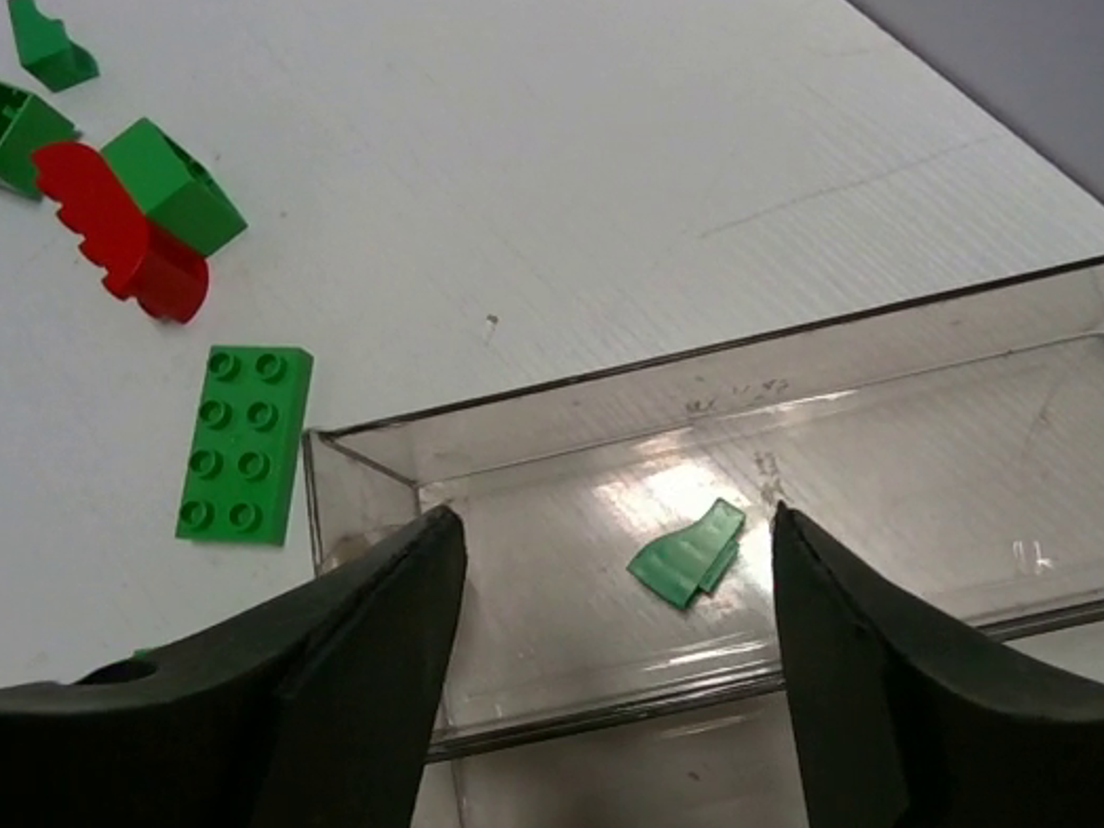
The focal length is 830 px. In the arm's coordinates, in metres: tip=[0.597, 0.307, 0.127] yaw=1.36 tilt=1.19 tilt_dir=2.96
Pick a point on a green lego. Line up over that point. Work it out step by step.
Green lego: pixel (251, 414)
Where the gripper would land: (652, 583)
Offset right in the picture: about -0.127 m
Offset up in the picture: about 0.054 m
Picture right, in the arm's axes = (cos(yaw), sin(yaw)) = (cos(1.36), sin(1.36)) = (0.209, 0.978)
Picture up, in the arm's axes = (-sin(yaw), cos(yaw)) = (-0.978, 0.209)
Move = offset right * picture right + offset up * picture up = -0.127 * (0.209, 0.978) + 0.054 * (-0.978, 0.209) = (-0.079, -0.113) m
New position = tip + move = (0.597, 0.307) + (-0.079, -0.113) = (0.518, 0.194) m
Length of the move = sqrt((-0.079)^2 + (-0.113)^2) = 0.138 m
Already lined up (within 0.02 m)? 0.138 >= 0.02, so no
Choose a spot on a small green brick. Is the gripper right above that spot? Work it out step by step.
Small green brick: pixel (15, 123)
Where the gripper would land: (652, 583)
Offset right in the picture: about -0.222 m
Offset up in the picture: about 0.157 m
Picture right, in the arm's axes = (cos(yaw), sin(yaw)) = (cos(1.36), sin(1.36)) = (0.209, 0.978)
Picture up, in the arm's axes = (-sin(yaw), cos(yaw)) = (-0.978, 0.209)
Move = offset right * picture right + offset up * picture up = -0.222 * (0.209, 0.978) + 0.157 * (-0.978, 0.209) = (-0.200, -0.184) m
New position = tip + move = (0.597, 0.307) + (-0.200, -0.184) = (0.397, 0.123) m
Length of the move = sqrt((-0.200)^2 + (-0.184)^2) = 0.272 m
Lined up (within 0.02 m)? 0.272 >= 0.02, so no
